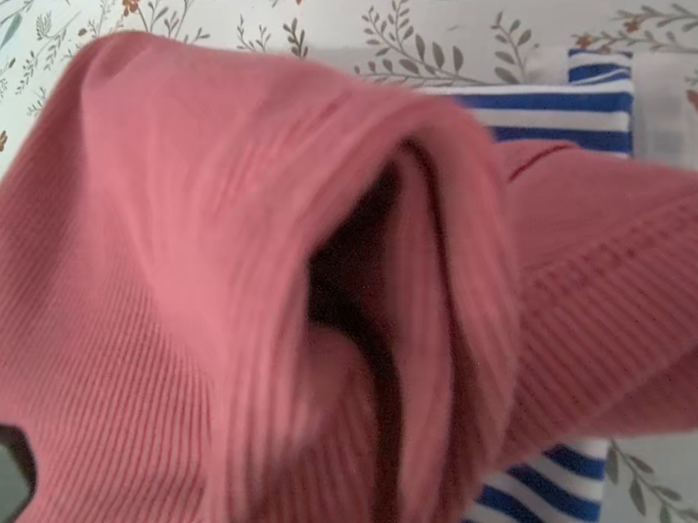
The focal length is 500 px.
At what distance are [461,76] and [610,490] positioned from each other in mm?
132

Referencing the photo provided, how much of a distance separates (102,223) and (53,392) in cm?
3.7

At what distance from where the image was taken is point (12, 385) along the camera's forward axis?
112mm

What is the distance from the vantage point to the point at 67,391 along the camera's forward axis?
0.108 m

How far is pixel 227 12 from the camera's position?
24.7 centimetres

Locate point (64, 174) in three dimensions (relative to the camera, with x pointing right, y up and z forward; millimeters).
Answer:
(-71, 20, 116)

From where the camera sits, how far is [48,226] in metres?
0.112

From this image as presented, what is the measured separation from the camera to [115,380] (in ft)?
0.347

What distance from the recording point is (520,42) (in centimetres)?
17.5

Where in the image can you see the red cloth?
(221,265)

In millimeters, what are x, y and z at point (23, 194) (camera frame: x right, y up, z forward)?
(-78, 15, 111)

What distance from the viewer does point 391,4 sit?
0.202m

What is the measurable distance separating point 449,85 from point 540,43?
0.033 meters

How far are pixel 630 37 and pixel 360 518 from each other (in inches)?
6.29

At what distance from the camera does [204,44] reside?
9.93 inches
